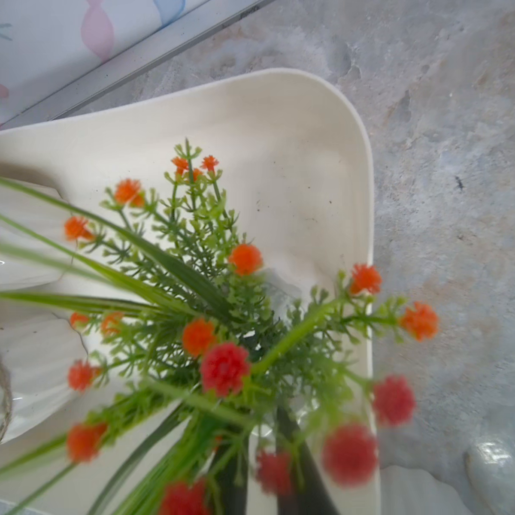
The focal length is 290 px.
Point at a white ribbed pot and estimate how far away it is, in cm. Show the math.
Position in the image: (24, 390)
Edge pixels: (1, 328), (28, 429)
Apparent span = sqrt((28 - 1)^2 + (429 - 328)^2) = 105 px
True span: about 7.9 cm
Distance = focal length * true span / apparent span = 290 * 7.9 / 105 = 21.8 cm
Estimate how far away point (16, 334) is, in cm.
23.9
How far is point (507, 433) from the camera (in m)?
0.175
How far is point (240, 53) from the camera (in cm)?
20.4
